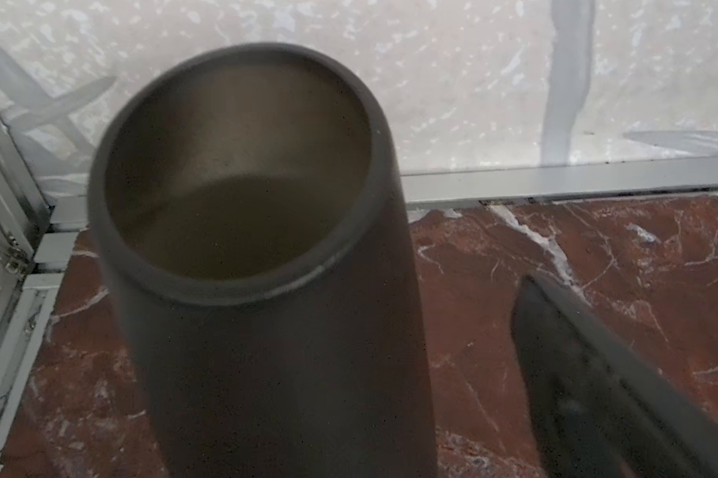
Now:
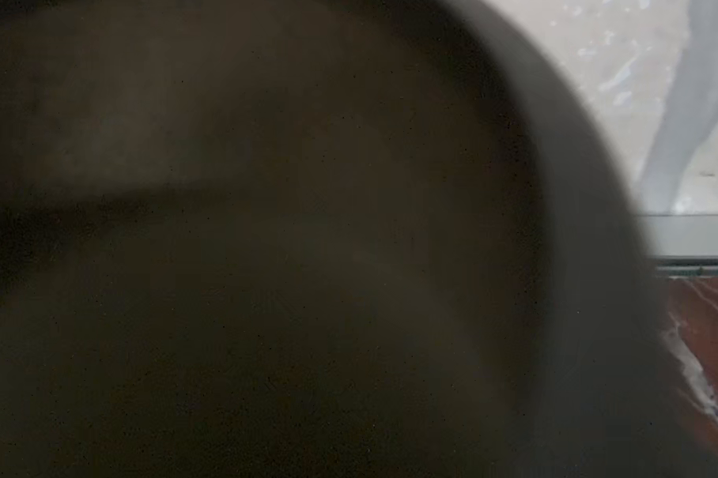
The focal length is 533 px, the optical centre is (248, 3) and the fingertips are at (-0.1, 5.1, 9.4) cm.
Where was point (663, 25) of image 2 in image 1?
[536, 27]
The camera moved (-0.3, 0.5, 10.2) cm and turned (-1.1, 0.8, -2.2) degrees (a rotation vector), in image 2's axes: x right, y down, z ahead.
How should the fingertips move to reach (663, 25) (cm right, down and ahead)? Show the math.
Same point in image 1: (536, 27)
Lens distortion: small
With the camera's turn undone = (536, 27) rotated by (1.1, -0.8, 2.2) degrees = (525, 27)
Shift in x = 525 - 663 = -138 px
Pixels from centre = 525 - 248 = 277 px
Depth = (focal length * move right - pixels from centre * move ahead) / shift = (533 * (-0.3) - 277 * 10.2) / (-138) = (-159.9 - 2825.4) / (-138) = -2985.3 / (-138) = 21.6 cm
Right of the camera = (x - centre x) * depth / focal length = (663 - 248) * 21.6 / 533 = 16.8 cm
Down from the camera = (y - centre y) * depth / focal length = (25 - 3) * 21.6 / 533 = 0.9 cm
From the fingertips = (right, down, depth) - fingertips = (16.8, 0.9, 21.6) - (-0.1, 5.1, 9.4) = (16.9, -4.2, 12.2) cm
Would the fingertips close on that exact spot? no
